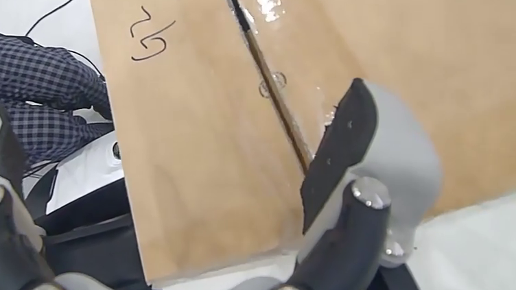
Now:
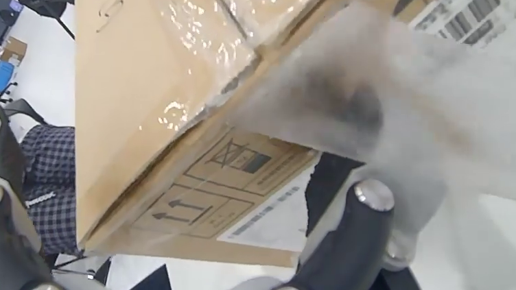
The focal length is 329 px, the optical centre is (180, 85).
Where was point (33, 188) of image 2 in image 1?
out of view
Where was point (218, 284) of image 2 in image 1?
hidden
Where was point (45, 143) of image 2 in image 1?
out of view
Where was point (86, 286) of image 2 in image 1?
on the gripper
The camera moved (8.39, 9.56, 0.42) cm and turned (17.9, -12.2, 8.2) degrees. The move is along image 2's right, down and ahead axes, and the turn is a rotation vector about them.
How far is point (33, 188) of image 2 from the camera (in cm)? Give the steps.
In image 1: out of view, so can't triangulate
Depth ≈ 87.4 cm
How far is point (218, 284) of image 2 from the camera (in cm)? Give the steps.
In image 1: hidden, so can't triangulate
Depth ≈ 27.0 cm
